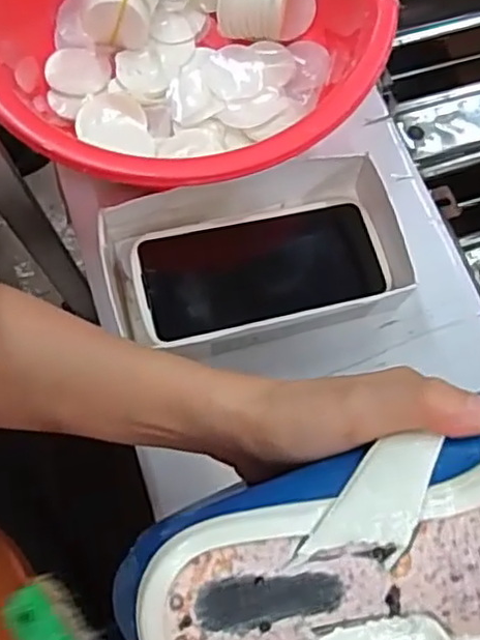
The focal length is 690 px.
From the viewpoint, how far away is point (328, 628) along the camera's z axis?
10.19 inches

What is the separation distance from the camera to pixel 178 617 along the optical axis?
250 millimetres

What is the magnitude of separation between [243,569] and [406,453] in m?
0.07

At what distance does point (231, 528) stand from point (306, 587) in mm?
34

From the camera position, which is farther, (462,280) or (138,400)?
(462,280)

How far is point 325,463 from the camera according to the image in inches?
11.36

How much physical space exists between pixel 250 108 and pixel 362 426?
298 mm

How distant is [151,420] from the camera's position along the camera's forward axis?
0.33m

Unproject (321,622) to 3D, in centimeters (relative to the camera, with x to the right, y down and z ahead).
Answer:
(2.9, 10.6, 25.7)

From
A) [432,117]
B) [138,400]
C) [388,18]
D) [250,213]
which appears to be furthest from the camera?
[432,117]

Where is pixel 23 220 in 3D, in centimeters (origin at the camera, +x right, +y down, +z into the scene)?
(-18.7, -8.9, 59.6)

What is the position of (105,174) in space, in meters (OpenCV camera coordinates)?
(-0.078, -0.085, 0.393)

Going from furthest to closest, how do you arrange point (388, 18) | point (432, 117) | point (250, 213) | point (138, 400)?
1. point (432, 117)
2. point (250, 213)
3. point (388, 18)
4. point (138, 400)

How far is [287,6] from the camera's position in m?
0.50

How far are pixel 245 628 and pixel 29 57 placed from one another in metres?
0.45

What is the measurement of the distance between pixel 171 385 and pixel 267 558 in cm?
9.5

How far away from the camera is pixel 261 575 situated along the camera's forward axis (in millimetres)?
256

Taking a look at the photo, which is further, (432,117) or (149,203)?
(432,117)

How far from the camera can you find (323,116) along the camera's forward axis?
396mm

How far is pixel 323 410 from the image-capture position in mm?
290

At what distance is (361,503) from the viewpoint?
0.870 feet
